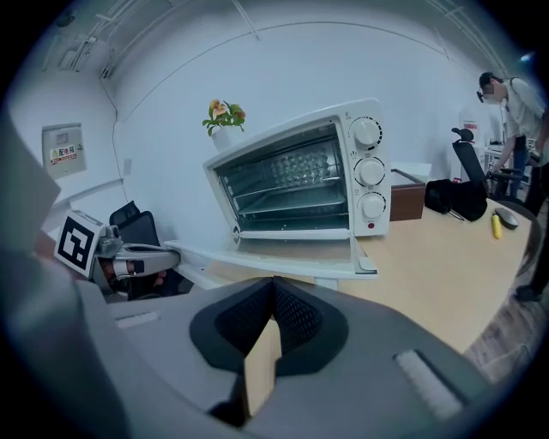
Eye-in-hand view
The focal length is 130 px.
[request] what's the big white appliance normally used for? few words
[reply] Toasting or baking food
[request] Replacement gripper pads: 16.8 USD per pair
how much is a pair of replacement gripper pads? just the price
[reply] 16.8 USD
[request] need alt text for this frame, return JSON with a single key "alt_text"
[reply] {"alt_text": "Wrist camera view of a gripper in front of a white toaster oven with its door open, on a wooden table in a white-walled room"}
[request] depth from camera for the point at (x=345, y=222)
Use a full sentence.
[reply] The camera is separated from the point at (x=345, y=222) by 28.6 centimeters.
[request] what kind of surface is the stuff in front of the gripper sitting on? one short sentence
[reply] It's sitting on a light wood-coloured table.
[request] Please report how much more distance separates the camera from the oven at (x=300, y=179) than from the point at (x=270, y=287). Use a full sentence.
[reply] The oven at (x=300, y=179) is more remote from the camera than the point at (x=270, y=287) by 39.6 centimeters.
